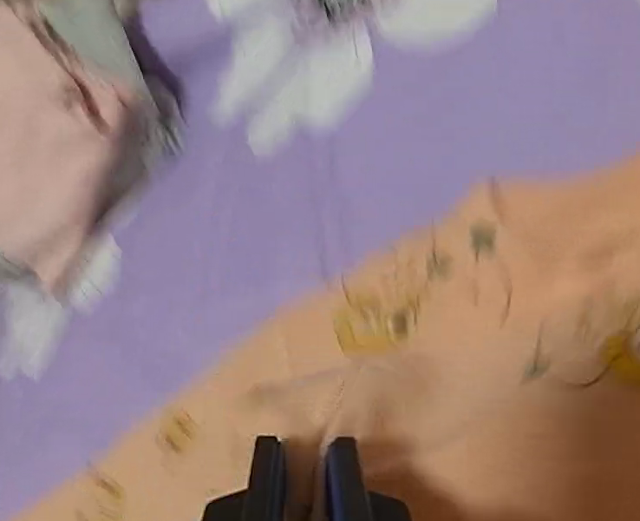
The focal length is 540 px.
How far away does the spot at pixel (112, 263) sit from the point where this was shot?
It's roughly 366 millimeters from the lens.
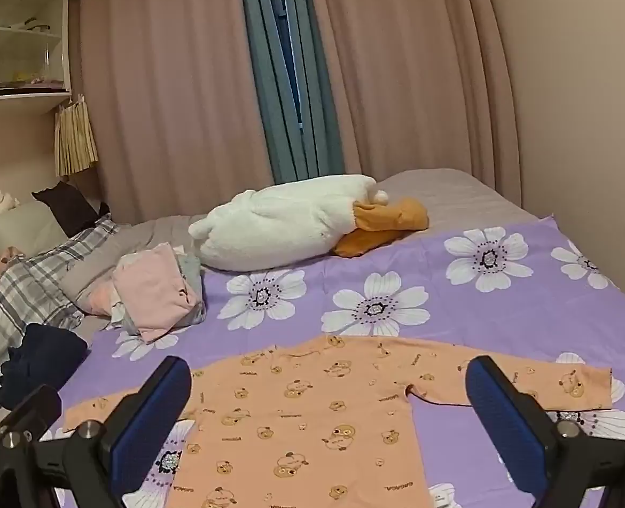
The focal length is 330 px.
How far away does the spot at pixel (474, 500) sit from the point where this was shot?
It's roughly 260 millimeters from the lens.
